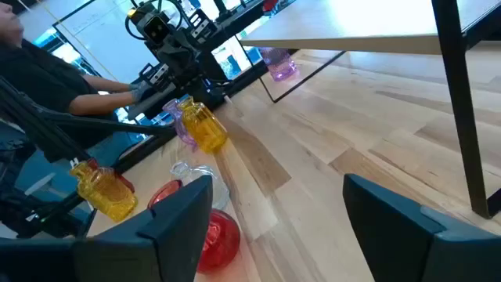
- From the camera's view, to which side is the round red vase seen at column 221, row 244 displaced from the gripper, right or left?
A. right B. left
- B. left
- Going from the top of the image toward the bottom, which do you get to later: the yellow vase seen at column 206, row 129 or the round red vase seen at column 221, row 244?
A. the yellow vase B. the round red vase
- B. the round red vase
